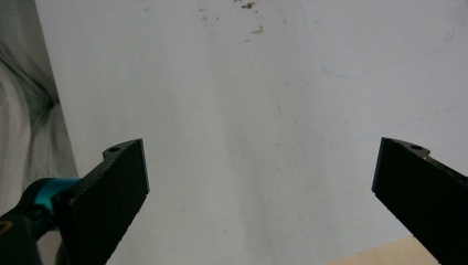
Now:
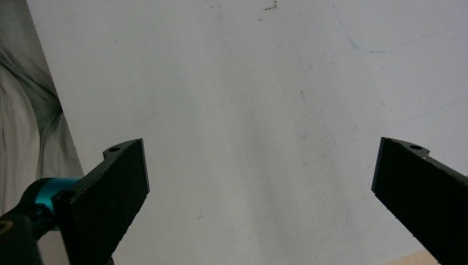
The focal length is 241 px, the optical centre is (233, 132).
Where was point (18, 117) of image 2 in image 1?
[10, 109]
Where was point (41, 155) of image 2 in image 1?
[30, 146]
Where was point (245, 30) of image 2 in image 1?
[234, 48]
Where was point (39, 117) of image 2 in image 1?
[30, 110]
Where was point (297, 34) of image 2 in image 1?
[278, 56]
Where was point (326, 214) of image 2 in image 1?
[293, 214]
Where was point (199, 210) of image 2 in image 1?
[181, 204]
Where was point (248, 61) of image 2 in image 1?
[235, 75]
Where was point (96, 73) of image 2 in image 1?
[96, 75]
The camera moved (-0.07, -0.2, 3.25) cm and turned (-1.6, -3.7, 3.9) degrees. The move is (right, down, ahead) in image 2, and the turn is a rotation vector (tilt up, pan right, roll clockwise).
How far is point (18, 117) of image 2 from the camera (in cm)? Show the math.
Same point in image 1: (10, 109)
Lens distortion: small
With the camera's turn undone = (10, 109) rotated by (1.6, 3.7, -3.9) degrees = (36, 118)
Shift in x = 36 - 18 = 18 px
Pixels from centre = 36 - 233 = -197 px
Depth = (focal length · move right - pixels from centre · move ahead) / shift = (241 · (-0.07) - (-197) · 3.25) / 18 = (-16.87 - (-640.25)) / 18 = 623.38 / 18 = 34.6 cm
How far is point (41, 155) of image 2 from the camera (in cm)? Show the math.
Same point in image 1: (30, 146)
Lens distortion: small
With the camera's turn undone = (30, 146) rotated by (1.6, 3.7, -3.9) degrees = (57, 151)
Shift in x = 57 - 41 = 16 px
Pixels from centre = 57 - 233 = -176 px
Depth = (focal length · move right - pixels from centre · move ahead) / shift = (241 · (-0.07) - (-176) · 3.25) / 16 = (-16.87 - (-572)) / 16 = 555.13 / 16 = 34.7 cm
